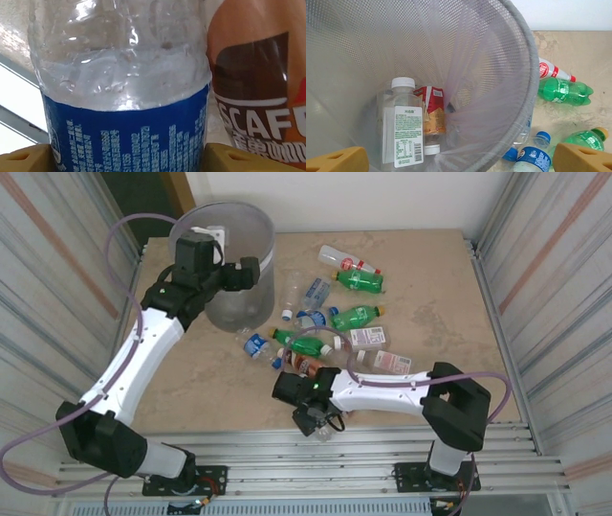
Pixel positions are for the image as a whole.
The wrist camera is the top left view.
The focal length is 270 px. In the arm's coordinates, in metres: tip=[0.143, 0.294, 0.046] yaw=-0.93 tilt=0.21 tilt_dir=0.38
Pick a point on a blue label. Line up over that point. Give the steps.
Blue label: pixel (128, 163)
Spot straight below the gripper: (129, 156)
Gap right in the image ≈ -0.002 m
Gap up in the image ≈ 0.013 m (as if seen from straight overhead; perspective puts the point's pixel below the landing spot)
Image right, in the arm's axes = (cos(yaw), sin(yaw)) = (cos(-0.93), sin(-0.93)) = (0.598, -0.802)
Image up, in the arm's axes = (-sin(yaw), cos(yaw)) = (0.802, 0.598)
Move = gap right × image right + gap up × image up = -0.002 × (0.598, -0.802) + 0.013 × (0.802, 0.598) = (0.009, 0.009) m
Target = tip + move = (0.143, 0.294) + (0.009, 0.009) = (0.152, 0.303) m
Length of the move = √(0.009² + 0.009²) = 0.013 m
Lined up before moving (within 0.02 m)? 0.013 < 0.02, so yes
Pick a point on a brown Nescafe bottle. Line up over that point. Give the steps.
Brown Nescafe bottle: pixel (266, 66)
Spot straight below the gripper: (129, 156)
Gap right in the image ≈ 0.038 m
Gap up in the image ≈ 0.036 m
Image right, in the arm's axes = (cos(yaw), sin(yaw)) = (cos(-0.93), sin(-0.93)) = (0.598, -0.802)
Image up, in the arm's axes = (-sin(yaw), cos(yaw)) = (0.802, 0.598)
Move = gap right × image right + gap up × image up = 0.038 × (0.598, -0.802) + 0.036 × (0.802, 0.598) = (0.052, -0.009) m
Target = tip + move = (0.143, 0.294) + (0.052, -0.009) = (0.195, 0.285) m
Length of the move = √(0.052² + (-0.009)²) = 0.053 m
Lined up before moving (within 0.02 m)? 0.053 ≥ 0.02, so no
